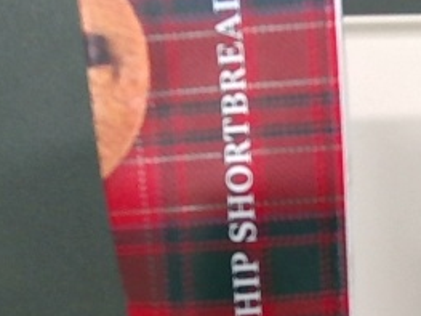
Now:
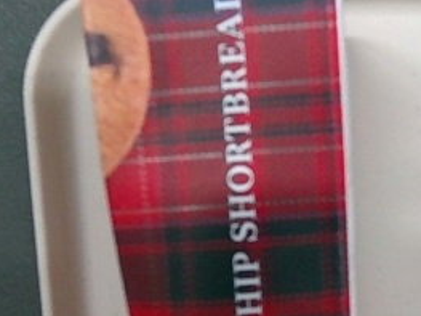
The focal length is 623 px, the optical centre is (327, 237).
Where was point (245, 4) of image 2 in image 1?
moved
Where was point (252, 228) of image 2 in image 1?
moved
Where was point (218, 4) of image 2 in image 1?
moved
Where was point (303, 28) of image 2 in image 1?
moved
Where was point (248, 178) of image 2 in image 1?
moved
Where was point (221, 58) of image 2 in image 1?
moved
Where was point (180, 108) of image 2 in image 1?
moved
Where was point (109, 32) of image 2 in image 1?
moved
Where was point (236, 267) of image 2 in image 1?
moved
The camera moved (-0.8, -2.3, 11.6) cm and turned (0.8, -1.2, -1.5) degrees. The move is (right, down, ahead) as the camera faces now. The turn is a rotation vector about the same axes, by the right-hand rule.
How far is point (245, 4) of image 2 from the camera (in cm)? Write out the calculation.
Match in image 1: it moved, so can't triangulate
Depth by eye ≈ 8.8 cm
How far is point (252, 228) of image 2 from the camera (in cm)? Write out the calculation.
Match in image 1: it moved, so can't triangulate
Depth by eye ≈ 9.3 cm
